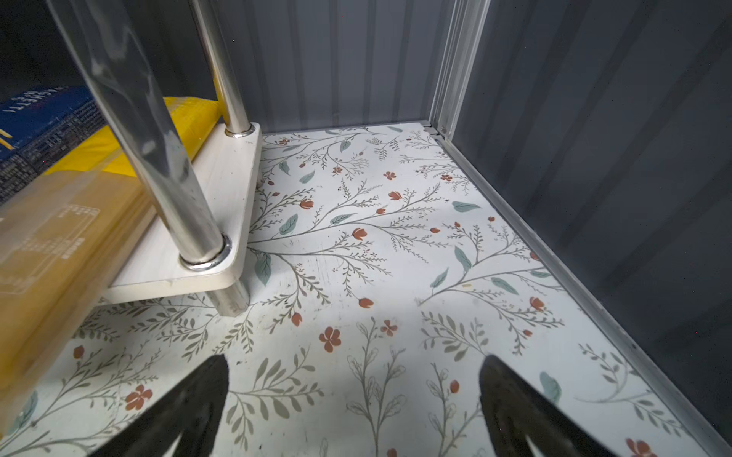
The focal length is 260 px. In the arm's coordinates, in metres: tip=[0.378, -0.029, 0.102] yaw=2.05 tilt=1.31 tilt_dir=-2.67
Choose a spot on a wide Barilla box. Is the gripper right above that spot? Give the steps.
Wide Barilla box: pixel (49, 118)
Spot straight below the gripper: (345, 432)
Gap right in the image ≈ -0.249 m
Gap up in the image ≈ 0.179 m
Image right, in the arm's axes = (cos(yaw), sin(yaw)) = (cos(2.05), sin(2.05)) = (-0.461, 0.887)
Image up, in the arm's axes = (-sin(yaw), cos(yaw)) = (-0.887, -0.461)
Move = gap right · image right + gap up · image up = -0.249 · (-0.461, 0.887) + 0.179 · (-0.887, -0.461) = (-0.044, -0.303) m
Goal = tip + move = (0.378, -0.029) + (-0.044, -0.303) = (0.334, -0.332) m
Distance to move = √((-0.044)² + (-0.303)²) = 0.306 m
Lined up (within 0.02 m)? 0.306 ≥ 0.02, so no
